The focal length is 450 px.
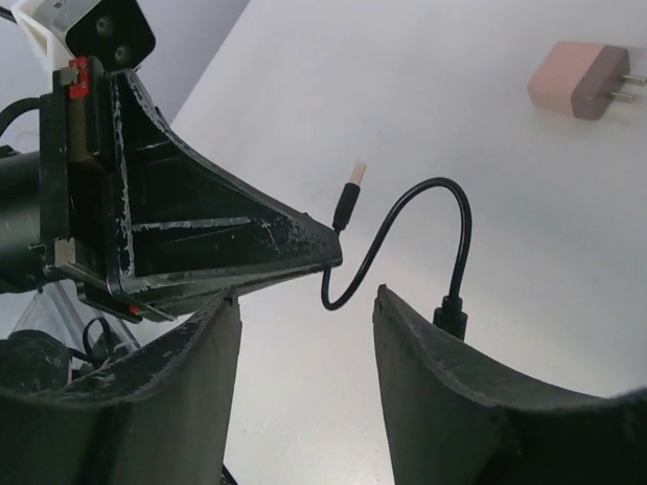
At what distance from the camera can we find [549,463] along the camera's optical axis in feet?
0.157

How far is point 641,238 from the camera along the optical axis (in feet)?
0.847

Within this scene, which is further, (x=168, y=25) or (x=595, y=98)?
(x=168, y=25)

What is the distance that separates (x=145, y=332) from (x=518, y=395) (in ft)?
1.547

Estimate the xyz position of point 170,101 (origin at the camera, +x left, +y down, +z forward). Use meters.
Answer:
(0.219, -0.202, 0.640)

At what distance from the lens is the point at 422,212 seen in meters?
0.342

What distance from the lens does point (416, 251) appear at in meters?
0.333

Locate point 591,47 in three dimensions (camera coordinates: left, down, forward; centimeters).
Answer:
(-17.0, -12.4, 28.8)

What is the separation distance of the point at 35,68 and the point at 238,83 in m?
0.242

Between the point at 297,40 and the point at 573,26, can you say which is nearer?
the point at 573,26

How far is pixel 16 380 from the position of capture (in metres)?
0.329

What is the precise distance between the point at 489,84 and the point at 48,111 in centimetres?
30.6

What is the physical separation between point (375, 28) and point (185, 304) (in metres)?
0.368

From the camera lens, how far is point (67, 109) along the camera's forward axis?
17.0 centimetres

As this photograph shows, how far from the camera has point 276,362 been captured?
0.366 m

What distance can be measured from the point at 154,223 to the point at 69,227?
1.27 inches

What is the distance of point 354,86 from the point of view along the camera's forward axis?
1.422 feet

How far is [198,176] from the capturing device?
18.6cm

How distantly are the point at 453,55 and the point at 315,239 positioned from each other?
279 mm

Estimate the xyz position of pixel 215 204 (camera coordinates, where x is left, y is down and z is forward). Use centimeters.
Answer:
(4.4, -1.6, 18.3)

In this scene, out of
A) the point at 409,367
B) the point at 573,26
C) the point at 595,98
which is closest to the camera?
the point at 409,367

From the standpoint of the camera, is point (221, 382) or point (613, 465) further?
point (221, 382)

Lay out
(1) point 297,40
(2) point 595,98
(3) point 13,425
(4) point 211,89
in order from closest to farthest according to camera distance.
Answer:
(3) point 13,425 → (2) point 595,98 → (1) point 297,40 → (4) point 211,89
